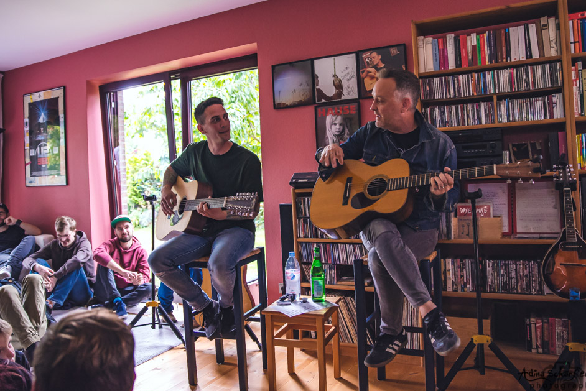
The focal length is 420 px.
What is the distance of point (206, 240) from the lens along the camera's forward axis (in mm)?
2393

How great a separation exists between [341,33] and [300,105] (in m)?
0.59

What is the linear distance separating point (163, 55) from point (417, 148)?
281 cm

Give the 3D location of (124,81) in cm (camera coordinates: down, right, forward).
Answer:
(-120, -177, 441)

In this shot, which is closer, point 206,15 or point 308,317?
point 308,317

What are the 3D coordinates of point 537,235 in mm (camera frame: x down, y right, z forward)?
(228, 1374, 2339)

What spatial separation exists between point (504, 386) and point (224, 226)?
66.5 inches

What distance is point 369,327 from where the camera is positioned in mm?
2544

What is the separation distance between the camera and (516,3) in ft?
7.72

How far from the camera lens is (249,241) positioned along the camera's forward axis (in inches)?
93.6

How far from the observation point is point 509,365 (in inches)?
75.2

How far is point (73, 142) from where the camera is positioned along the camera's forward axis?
14.9 feet

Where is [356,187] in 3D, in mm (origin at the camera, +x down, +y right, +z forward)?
(-39, 305, 2015)

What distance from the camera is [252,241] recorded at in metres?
2.41

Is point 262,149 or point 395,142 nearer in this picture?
point 395,142

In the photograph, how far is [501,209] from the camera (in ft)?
8.02

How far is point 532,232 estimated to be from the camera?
2.35m

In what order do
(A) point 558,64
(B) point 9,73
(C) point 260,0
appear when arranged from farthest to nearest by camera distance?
(B) point 9,73 > (C) point 260,0 > (A) point 558,64

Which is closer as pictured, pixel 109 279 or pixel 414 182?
pixel 414 182

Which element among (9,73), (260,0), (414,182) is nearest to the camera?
(414,182)

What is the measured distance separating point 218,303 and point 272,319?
375 millimetres

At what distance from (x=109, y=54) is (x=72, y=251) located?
1972 millimetres

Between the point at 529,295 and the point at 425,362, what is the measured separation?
0.83m
